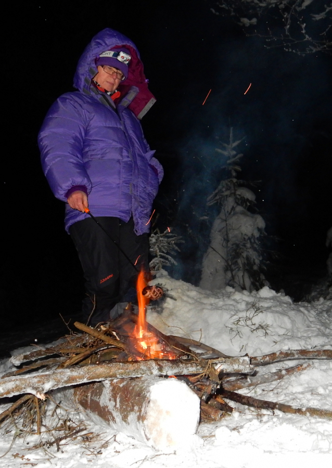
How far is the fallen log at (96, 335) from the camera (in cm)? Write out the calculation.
Endpoints: (74, 322), (125, 347)
True size ≈ 43.3 cm
Size in the image = √((125 - 74)² + (347 - 322)²) = 57 px
Focal length ≈ 350 px
Distance from the camera = focal length × true size / size in the image = 350 × 43.3 / 57 = 265.9 cm
